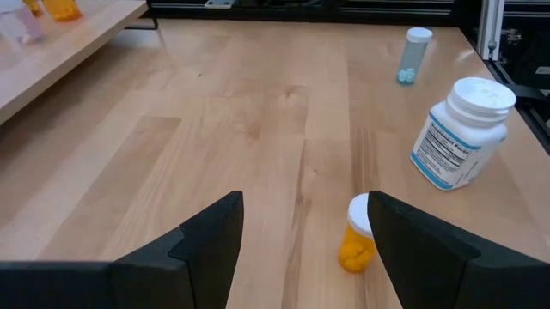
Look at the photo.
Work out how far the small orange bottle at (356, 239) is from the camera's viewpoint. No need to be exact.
6 inches
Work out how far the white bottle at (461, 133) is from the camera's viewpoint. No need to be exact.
8 inches
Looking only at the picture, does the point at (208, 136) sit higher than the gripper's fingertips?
yes
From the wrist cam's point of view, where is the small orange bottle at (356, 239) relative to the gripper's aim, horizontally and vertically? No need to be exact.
1 inch to the right / 2 inches down
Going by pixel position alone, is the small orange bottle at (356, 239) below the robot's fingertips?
yes
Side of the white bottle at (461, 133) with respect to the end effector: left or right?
right
